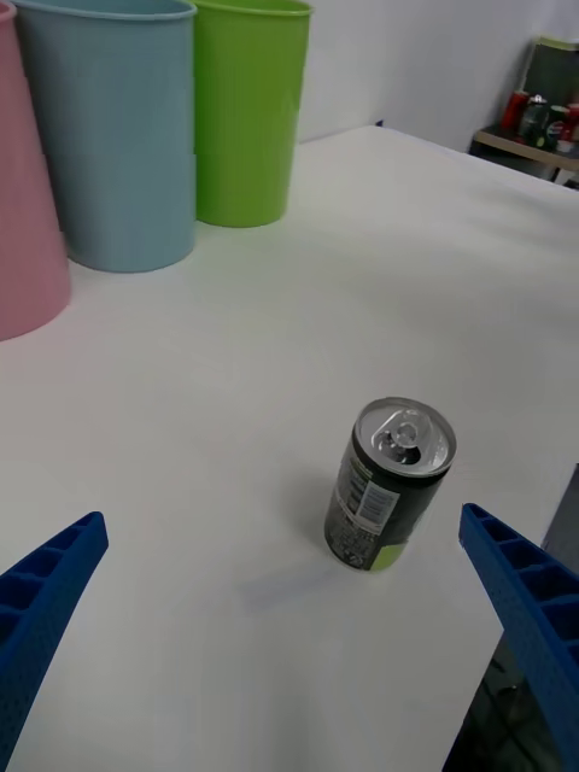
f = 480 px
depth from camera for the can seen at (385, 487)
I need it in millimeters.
Around 234 millimeters.
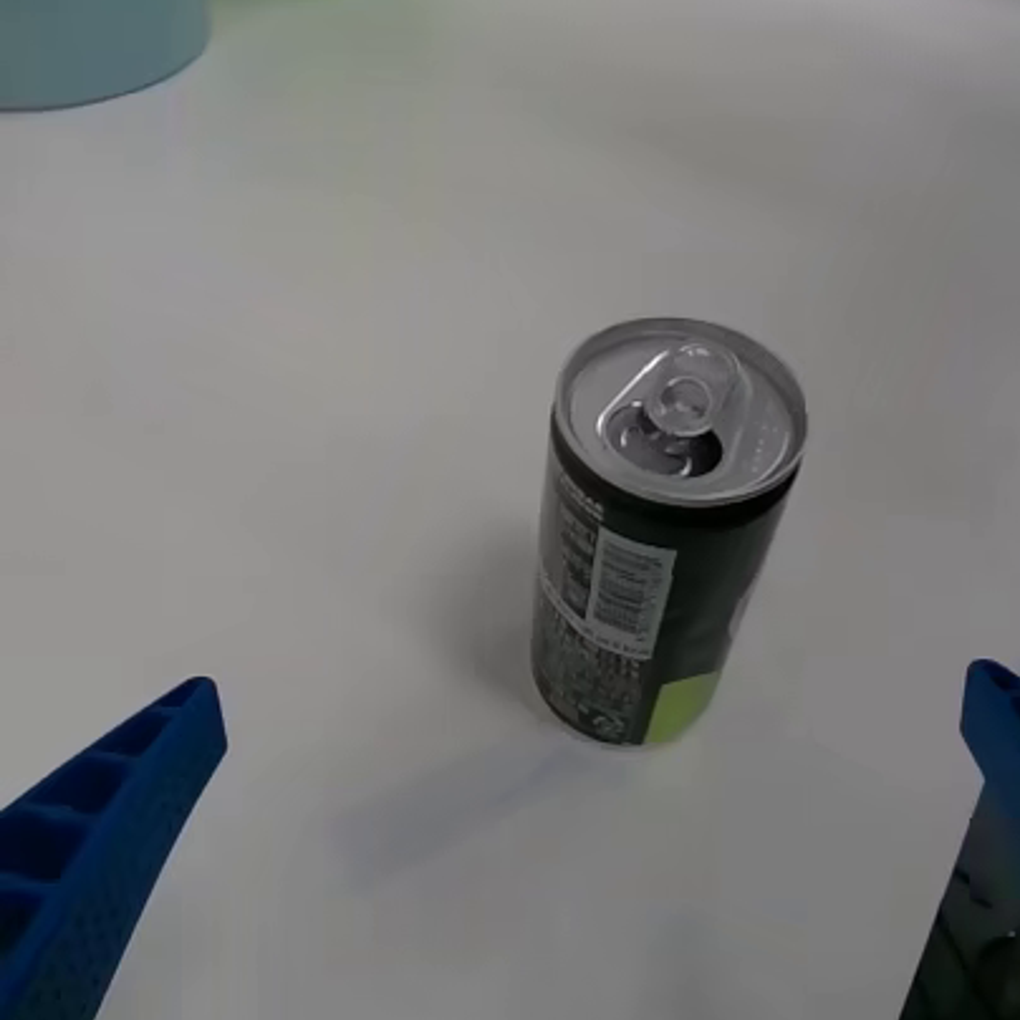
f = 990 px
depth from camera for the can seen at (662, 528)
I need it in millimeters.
Around 191 millimeters.
